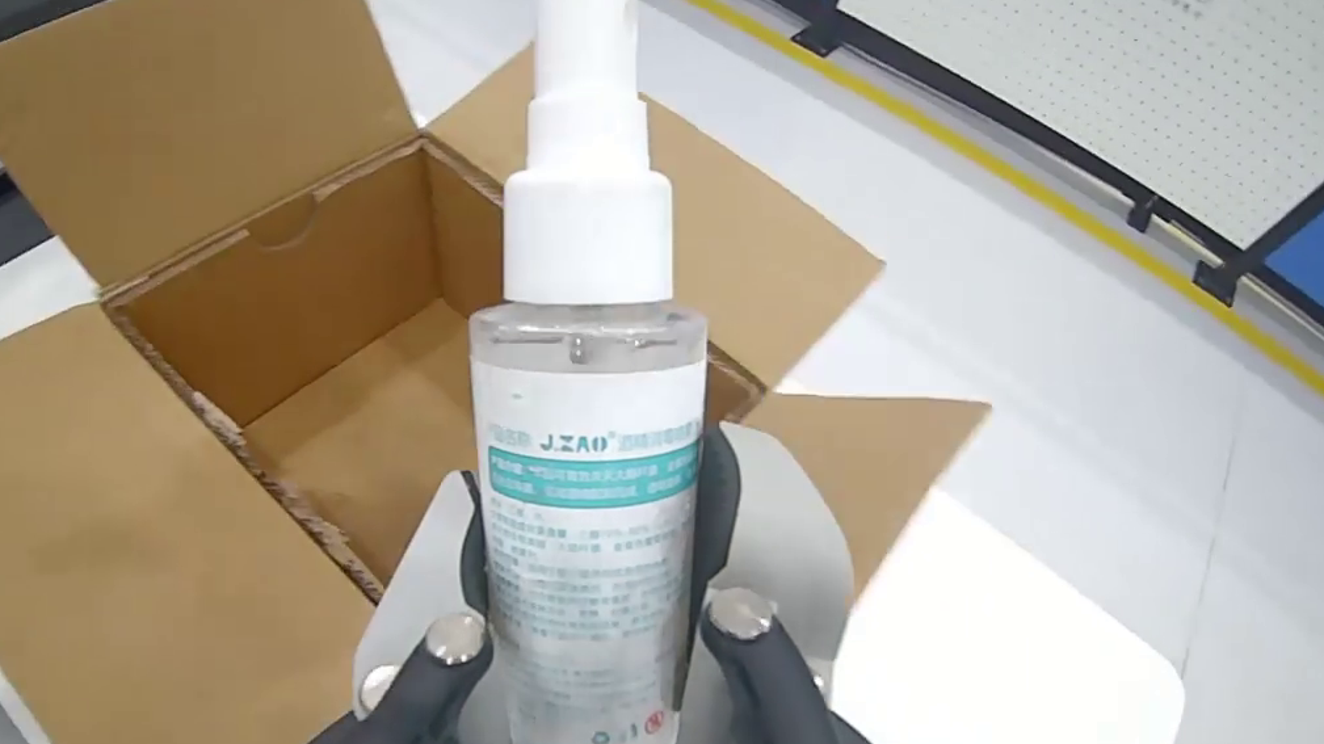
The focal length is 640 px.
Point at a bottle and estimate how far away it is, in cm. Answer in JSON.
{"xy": [591, 369], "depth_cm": 9.2}
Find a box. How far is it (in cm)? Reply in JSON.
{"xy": [171, 494], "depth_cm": 28.3}
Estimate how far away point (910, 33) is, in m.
2.016
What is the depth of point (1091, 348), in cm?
160.5
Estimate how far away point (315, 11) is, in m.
0.364
